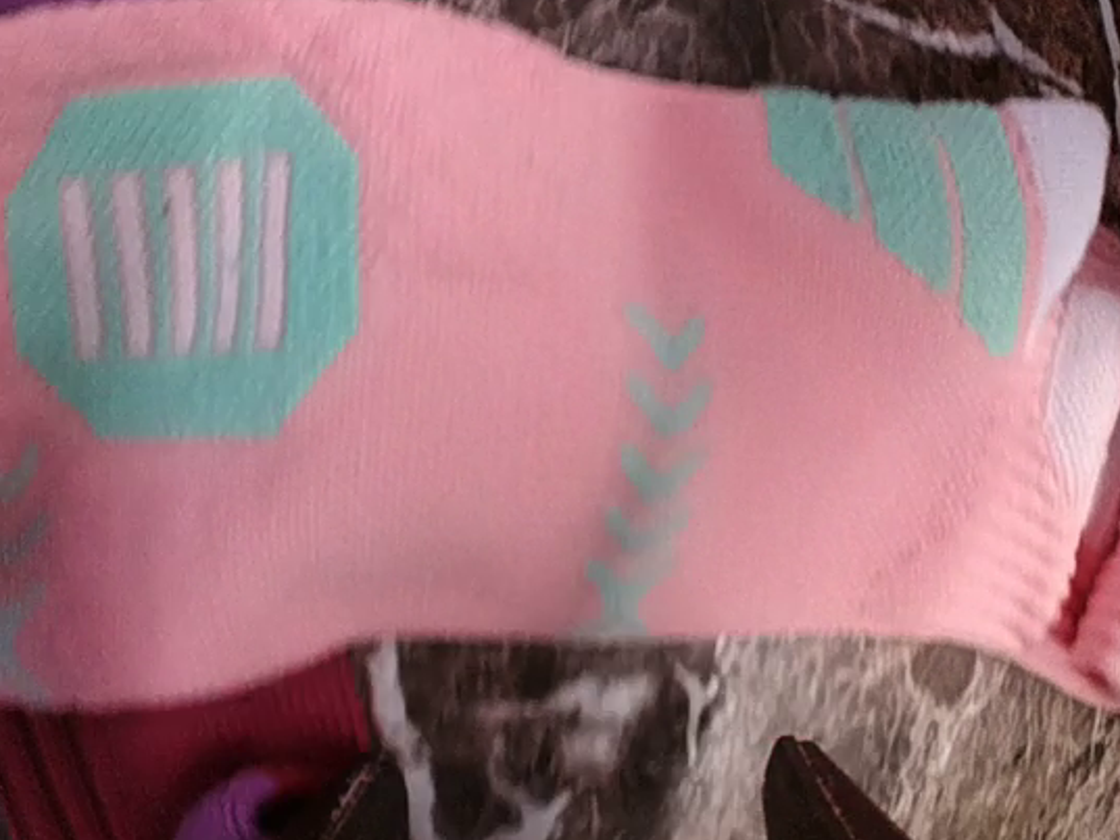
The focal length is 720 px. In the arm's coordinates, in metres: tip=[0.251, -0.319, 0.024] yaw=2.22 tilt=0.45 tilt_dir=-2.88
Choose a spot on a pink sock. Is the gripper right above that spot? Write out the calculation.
Pink sock: pixel (349, 317)
Going straight down, the gripper lands at: (573, 747)
Offset right in the image ~ -0.030 m
Offset up in the image ~ 0.065 m
Image right, in the arm's axes = (cos(yaw), sin(yaw)) = (cos(2.22), sin(2.22)) = (-0.605, 0.797)
Image up, in the arm's axes = (-sin(yaw), cos(yaw)) = (-0.797, -0.605)
Move = offset right * image right + offset up * image up = -0.030 * (-0.605, 0.797) + 0.065 * (-0.797, -0.605) = (-0.034, -0.063) m
Target = tip + move = (0.251, -0.319) + (-0.034, -0.063) = (0.217, -0.382) m
Distance to move = sqrt((-0.034)**2 + (-0.063)**2) = 0.072 m
Lined up (within 0.02 m)? 0.072 >= 0.02, so no
